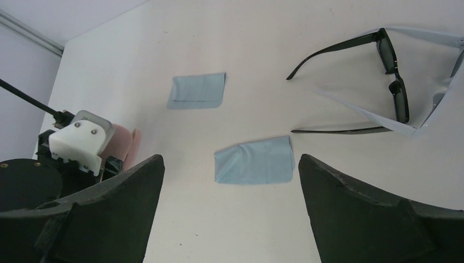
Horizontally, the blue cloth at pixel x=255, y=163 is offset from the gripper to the right.
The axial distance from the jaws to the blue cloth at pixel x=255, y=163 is 12.2 cm.
